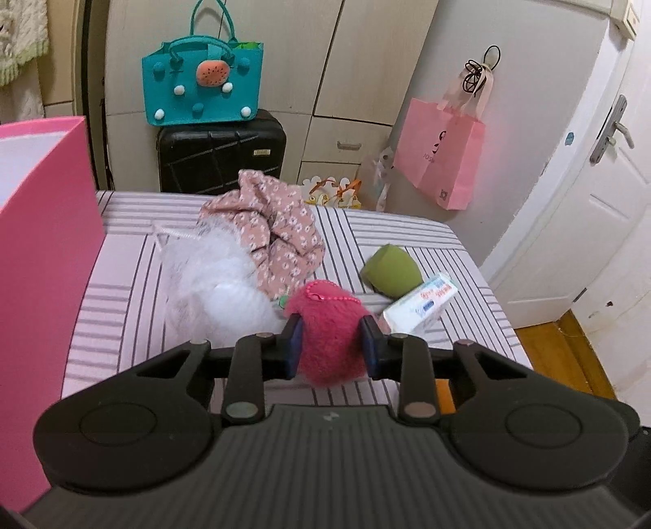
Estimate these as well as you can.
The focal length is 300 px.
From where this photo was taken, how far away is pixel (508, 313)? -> 41 in
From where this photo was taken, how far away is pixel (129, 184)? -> 35 in
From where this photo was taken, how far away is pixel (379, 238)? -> 12 in
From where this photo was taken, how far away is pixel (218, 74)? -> 23 in
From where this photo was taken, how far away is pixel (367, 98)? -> 39 in
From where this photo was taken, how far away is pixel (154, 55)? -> 20 in
